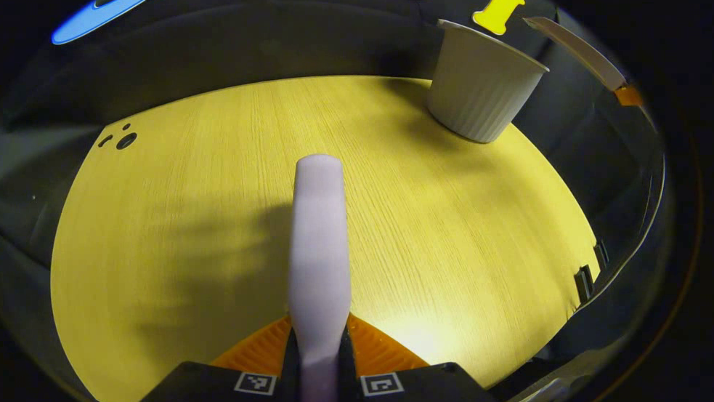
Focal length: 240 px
[request] the yellow desktop at (201, 185) further from lens than the small broom at (318, 250)
Write 1 for yes and 0 for no.
[reply] 1
[request] Please tell me the depth of the white garbage bin at (482, 87) as seen from the camera.
[reply] About 0.300 metres
[request] Give the depth of the surface at (514, 242) relative to the camera.
[reply] About 0.310 metres
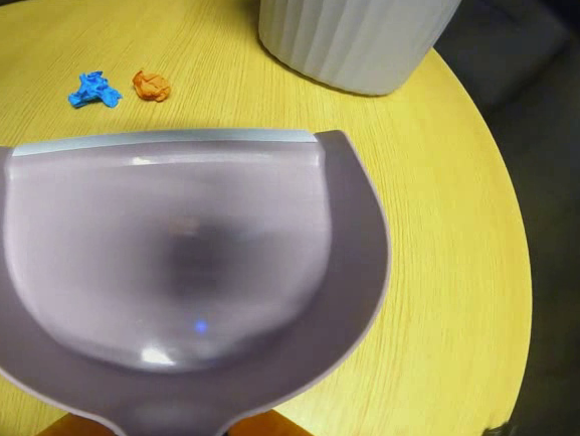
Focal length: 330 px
[request] the surface at (284, 435) further from lens than the surface at (145, 294)
Write 1 for yes and 0 for no.
[reply] 0
[request] Please tell me the depth of the surface at (167, 354) as seen from the camera.
[reply] About 0.131 metres
[request] Give the depth of the surface at (87, 303) relative to the camera.
[reply] About 0.127 metres
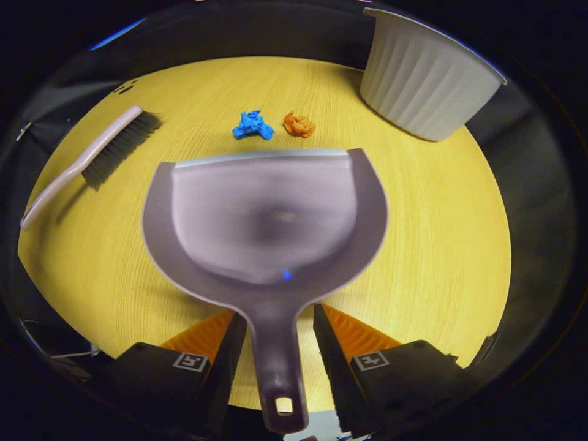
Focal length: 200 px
[request] the yellow desktop at (437, 245) further from lens than the surface at (320, 302)
Write 1 for yes and 0 for no.
[reply] 1
[request] Please tell me the depth of the blue paper wad at (252, 126) as seen from the camera.
[reply] About 0.200 metres
[request] Give the depth of the surface at (307, 178) relative to the camera.
[reply] About 0.180 metres
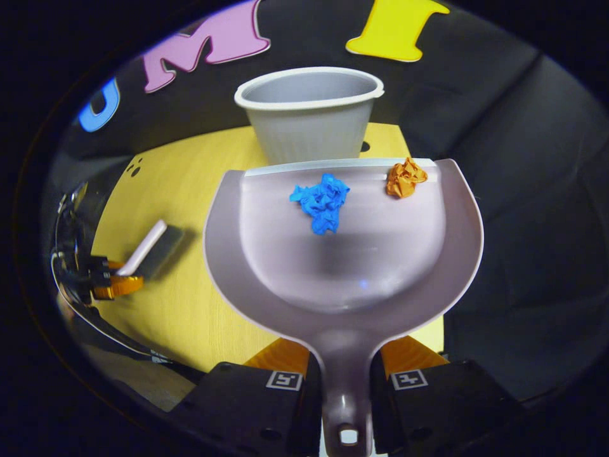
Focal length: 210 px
[request] the pale lilac dustpan at (342, 266) further from lens than the round desktop at (190, 190)
Write 1 for yes and 0 for no.
[reply] 0
[request] Please tell me the depth of the orange scrap at (405, 177) as seen from the camera.
[reply] About 0.143 metres
[request] Give the depth of the surface at (237, 238) relative to the camera.
[reply] About 0.165 metres
